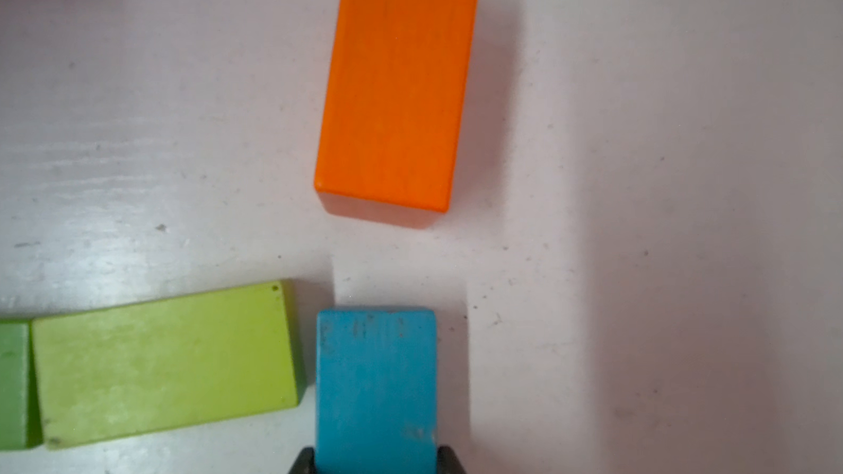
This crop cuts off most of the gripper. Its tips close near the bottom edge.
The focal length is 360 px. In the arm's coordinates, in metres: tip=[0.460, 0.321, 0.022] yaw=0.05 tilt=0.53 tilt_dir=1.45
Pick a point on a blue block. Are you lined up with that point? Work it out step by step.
Blue block: at (375, 376)
Spot straight below the gripper: (385, 467)
Offset right in the picture: about -0.004 m
Offset up in the picture: about 0.025 m
Picture right, in the arm's axes = (cos(yaw), sin(yaw)) = (cos(0.05), sin(0.05)) = (0.999, 0.050)
Picture up, in the arm's axes = (-sin(yaw), cos(yaw)) = (-0.050, 0.999)
Move = offset right * picture right + offset up * picture up = -0.004 * (0.999, 0.050) + 0.025 * (-0.050, 0.999) = (-0.005, 0.025) m
Goal = tip + move = (0.460, 0.321) + (-0.005, 0.025) = (0.455, 0.346) m
Length of the move = sqrt((-0.005)^2 + 0.025^2) = 0.025 m
Lined up (within 0.02 m)? 0.025 >= 0.02, so no
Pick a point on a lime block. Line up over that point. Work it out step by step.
Lime block: at (166, 365)
Spot straight below the gripper: (385, 467)
Offset right in the picture: about -0.054 m
Offset up in the picture: about 0.027 m
Picture right, in the arm's axes = (cos(yaw), sin(yaw)) = (cos(0.05), sin(0.05)) = (0.999, 0.050)
Picture up, in the arm's axes = (-sin(yaw), cos(yaw)) = (-0.050, 0.999)
Move = offset right * picture right + offset up * picture up = -0.054 * (0.999, 0.050) + 0.027 * (-0.050, 0.999) = (-0.055, 0.024) m
Goal = tip + move = (0.460, 0.321) + (-0.055, 0.024) = (0.405, 0.345) m
Length of the move = sqrt((-0.055)^2 + 0.024^2) = 0.060 m
Lined up before the move (within 0.02 m)? 0.060 >= 0.02, so no
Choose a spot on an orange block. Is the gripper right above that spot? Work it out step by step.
Orange block: at (394, 72)
Spot straight below the gripper: (385, 467)
Offset right in the picture: about -0.001 m
Offset up in the picture: about 0.088 m
Picture right, in the arm's axes = (cos(yaw), sin(yaw)) = (cos(0.05), sin(0.05)) = (0.999, 0.050)
Picture up, in the arm's axes = (-sin(yaw), cos(yaw)) = (-0.050, 0.999)
Move = offset right * picture right + offset up * picture up = -0.001 * (0.999, 0.050) + 0.088 * (-0.050, 0.999) = (-0.005, 0.088) m
Goal = tip + move = (0.460, 0.321) + (-0.005, 0.088) = (0.455, 0.409) m
Length of the move = sqrt((-0.005)^2 + 0.088^2) = 0.088 m
Lined up (within 0.02 m)? 0.088 >= 0.02, so no
